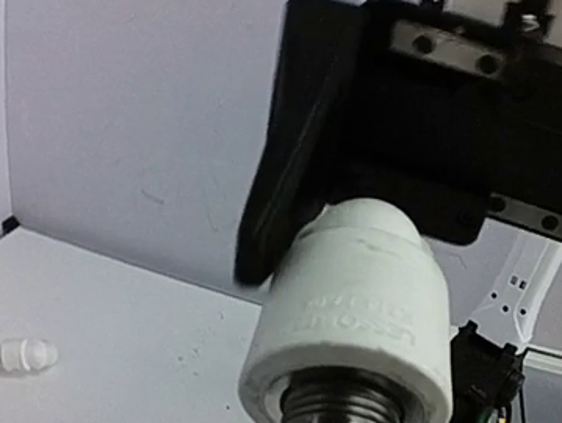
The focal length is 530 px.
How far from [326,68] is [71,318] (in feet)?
2.169

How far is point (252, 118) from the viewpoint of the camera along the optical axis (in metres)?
0.705

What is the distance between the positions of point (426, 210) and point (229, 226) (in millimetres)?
630

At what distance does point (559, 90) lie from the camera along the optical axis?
0.127 m

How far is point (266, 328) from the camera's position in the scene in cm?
8.9

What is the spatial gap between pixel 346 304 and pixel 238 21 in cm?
63.5

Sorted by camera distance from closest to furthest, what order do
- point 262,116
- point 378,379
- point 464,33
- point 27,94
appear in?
point 378,379
point 464,33
point 262,116
point 27,94

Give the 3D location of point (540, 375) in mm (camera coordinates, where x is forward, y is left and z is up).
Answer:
(681, -375, -234)

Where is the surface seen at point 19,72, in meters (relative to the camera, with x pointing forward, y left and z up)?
(0.792, 0.432, 0.232)

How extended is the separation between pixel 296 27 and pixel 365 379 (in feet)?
0.285

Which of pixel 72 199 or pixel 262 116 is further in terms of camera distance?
pixel 72 199

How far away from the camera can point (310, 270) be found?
96 mm

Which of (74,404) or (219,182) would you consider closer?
(74,404)

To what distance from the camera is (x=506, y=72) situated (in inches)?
5.34

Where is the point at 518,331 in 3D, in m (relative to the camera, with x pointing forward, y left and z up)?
(0.474, -0.231, -0.115)

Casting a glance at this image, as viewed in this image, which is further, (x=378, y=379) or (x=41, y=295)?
(x=41, y=295)

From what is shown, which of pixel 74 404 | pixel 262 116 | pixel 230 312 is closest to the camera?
pixel 74 404

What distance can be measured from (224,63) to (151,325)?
1.189 ft

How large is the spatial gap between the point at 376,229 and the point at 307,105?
3.0cm

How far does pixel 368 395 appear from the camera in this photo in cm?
7.7

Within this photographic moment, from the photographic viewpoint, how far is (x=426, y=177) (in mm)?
159

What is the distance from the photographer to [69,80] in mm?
769

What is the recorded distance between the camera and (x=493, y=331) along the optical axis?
0.488 metres
